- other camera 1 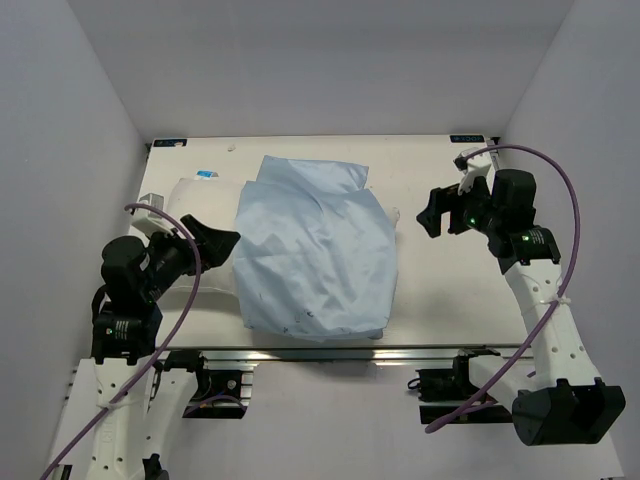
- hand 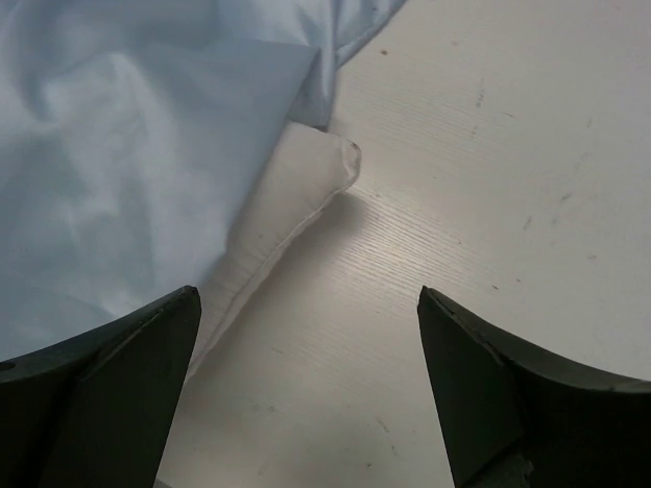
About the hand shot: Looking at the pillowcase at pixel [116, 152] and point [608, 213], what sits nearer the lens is the pillowcase at pixel [116, 152].
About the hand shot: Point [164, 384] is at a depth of 0.116 meters.
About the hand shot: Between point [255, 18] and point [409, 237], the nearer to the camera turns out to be point [409, 237].
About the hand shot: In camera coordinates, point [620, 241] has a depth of 0.369 meters.
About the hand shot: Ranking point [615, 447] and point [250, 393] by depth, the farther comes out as point [250, 393].
